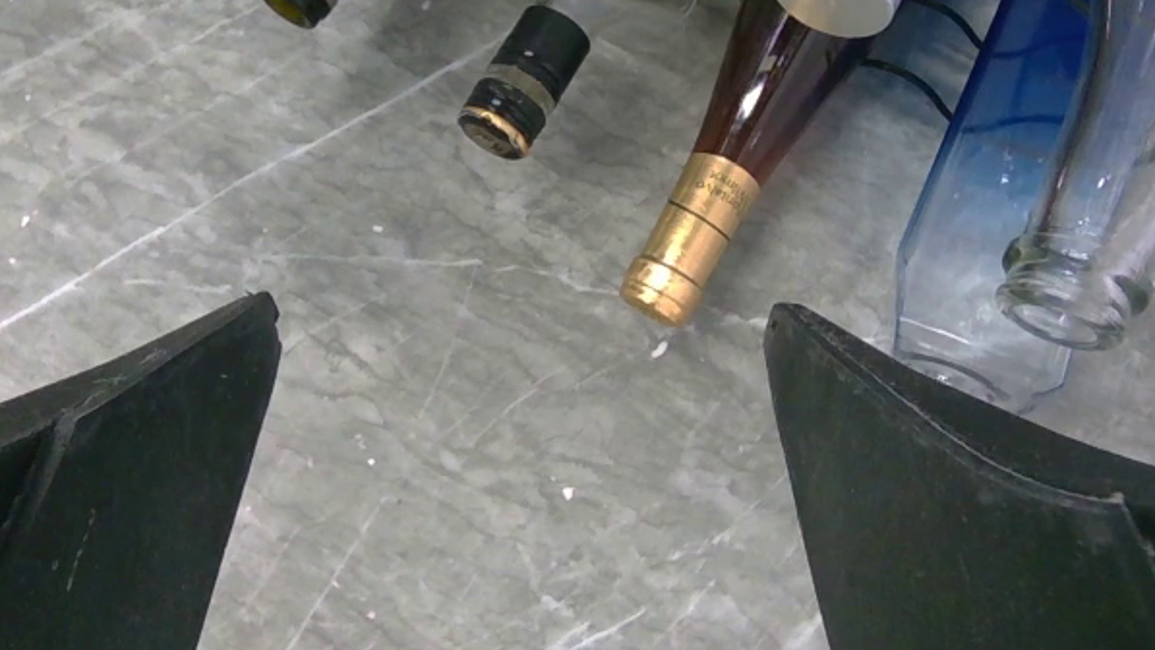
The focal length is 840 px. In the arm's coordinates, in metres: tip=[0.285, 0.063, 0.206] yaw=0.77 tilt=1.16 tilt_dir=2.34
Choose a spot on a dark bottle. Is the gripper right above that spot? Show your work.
Dark bottle: at (788, 62)
Where the gripper would land: (542, 399)
Gap right in the image ≈ 0.096 m
Gap up in the image ≈ 0.123 m
Image right, in the arm's axes = (cos(yaw), sin(yaw)) = (cos(0.77), sin(0.77)) = (0.718, 0.696)
Image up, in the arm's axes = (-sin(yaw), cos(yaw)) = (-0.696, 0.718)
Move = gap right × image right + gap up × image up = 0.096 × (0.718, 0.696) + 0.123 × (-0.696, 0.718) = (-0.017, 0.155) m
New position = tip + move = (0.285, 0.063) + (-0.017, 0.155) = (0.268, 0.218) m
Distance to move = √((-0.017)² + 0.155²) = 0.156 m
Lined up (within 0.02 m)? 0.156 ≥ 0.02, so no
